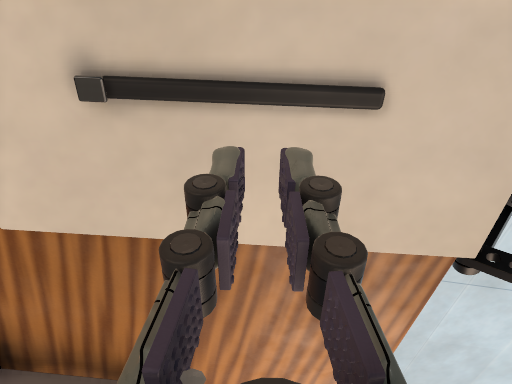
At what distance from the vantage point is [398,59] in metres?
0.238

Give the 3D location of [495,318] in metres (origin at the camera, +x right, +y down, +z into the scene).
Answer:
(1.092, 0.577, 1.594)

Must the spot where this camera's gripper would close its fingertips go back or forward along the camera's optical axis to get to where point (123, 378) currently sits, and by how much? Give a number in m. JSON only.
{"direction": "back", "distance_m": 0.068}

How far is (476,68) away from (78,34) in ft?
0.886

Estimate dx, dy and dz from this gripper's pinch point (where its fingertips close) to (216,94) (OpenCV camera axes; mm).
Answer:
(-30, -68, 104)

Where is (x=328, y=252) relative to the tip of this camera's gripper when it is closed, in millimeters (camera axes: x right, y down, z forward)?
(17, 16, -47)

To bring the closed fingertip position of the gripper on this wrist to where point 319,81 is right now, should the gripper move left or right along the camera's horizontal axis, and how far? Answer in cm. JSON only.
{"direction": "right", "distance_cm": 4.2}

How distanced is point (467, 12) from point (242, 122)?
0.533 feet

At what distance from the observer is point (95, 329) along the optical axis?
409 mm

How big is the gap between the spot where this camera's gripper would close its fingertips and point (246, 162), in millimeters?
145

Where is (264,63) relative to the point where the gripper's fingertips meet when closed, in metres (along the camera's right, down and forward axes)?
(0.003, -0.088, 0.100)

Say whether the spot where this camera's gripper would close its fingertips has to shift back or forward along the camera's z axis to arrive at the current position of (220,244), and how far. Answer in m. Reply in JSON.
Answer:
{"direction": "back", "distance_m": 0.040}

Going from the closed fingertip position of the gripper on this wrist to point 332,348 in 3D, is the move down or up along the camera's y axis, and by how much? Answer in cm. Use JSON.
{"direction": "down", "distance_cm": 4.0}

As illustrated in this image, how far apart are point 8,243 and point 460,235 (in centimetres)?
42.7

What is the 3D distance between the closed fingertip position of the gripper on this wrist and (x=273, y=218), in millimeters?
175

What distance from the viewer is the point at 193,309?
0.086 metres

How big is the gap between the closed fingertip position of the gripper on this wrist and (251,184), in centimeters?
15.4

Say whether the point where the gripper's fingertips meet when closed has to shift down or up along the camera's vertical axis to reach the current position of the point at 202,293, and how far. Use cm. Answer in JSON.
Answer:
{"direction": "down", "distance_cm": 2.8}

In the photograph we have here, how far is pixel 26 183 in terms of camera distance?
296 millimetres

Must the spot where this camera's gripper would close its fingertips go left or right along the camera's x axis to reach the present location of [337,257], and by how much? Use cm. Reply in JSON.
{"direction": "right", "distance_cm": 1.9}
